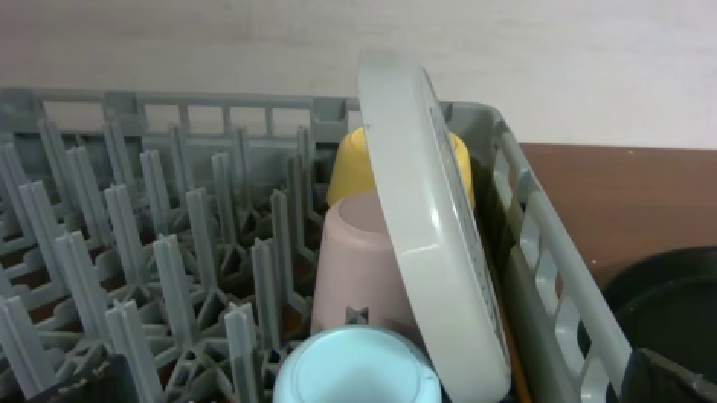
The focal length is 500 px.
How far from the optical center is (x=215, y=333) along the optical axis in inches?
12.48

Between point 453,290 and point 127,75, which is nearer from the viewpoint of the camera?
point 453,290

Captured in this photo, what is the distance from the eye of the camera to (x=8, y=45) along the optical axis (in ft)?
1.935

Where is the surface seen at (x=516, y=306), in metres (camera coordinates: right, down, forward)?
(0.100, 0.066, 0.307)

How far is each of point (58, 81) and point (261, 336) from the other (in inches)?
19.28

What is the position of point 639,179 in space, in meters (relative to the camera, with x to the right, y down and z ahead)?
(0.317, -0.025, 0.540)

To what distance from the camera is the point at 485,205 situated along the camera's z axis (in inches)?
16.52

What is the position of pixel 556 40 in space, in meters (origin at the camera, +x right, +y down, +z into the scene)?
(0.227, -0.185, 0.557)

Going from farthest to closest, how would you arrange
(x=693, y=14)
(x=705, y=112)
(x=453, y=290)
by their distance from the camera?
1. (x=705, y=112)
2. (x=693, y=14)
3. (x=453, y=290)

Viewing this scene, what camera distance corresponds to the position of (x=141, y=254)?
347 mm

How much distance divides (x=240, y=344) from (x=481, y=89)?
1.513ft

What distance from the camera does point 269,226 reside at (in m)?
0.423

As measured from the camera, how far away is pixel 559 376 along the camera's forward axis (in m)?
0.238

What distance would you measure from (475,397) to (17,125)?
18.85 inches

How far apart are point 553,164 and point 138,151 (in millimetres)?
441

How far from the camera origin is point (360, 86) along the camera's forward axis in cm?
17.9

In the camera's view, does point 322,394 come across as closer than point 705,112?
Yes

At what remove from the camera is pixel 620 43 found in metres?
0.554

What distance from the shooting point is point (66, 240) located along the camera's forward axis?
0.882 feet

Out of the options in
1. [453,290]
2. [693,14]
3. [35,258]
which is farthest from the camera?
[693,14]

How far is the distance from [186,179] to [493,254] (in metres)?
0.274

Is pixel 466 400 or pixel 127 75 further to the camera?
pixel 127 75

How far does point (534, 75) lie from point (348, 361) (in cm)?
50.0
